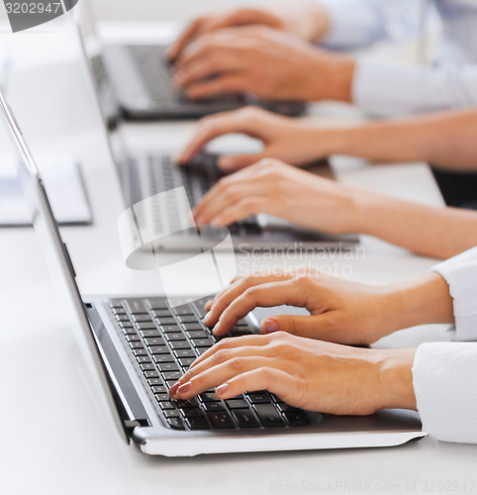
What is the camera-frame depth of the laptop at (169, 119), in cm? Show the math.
Edges: (79, 17), (356, 246)
Actual size across the view ≈ 38.3 cm
Size in pixels = √((356 - 79)² + (246 - 17)²) = 359 px
Focal length ≈ 1870 px
Distance from the camera = focal length · actual size / size in pixels = 1870 · 38.3 / 359 = 199.5 cm
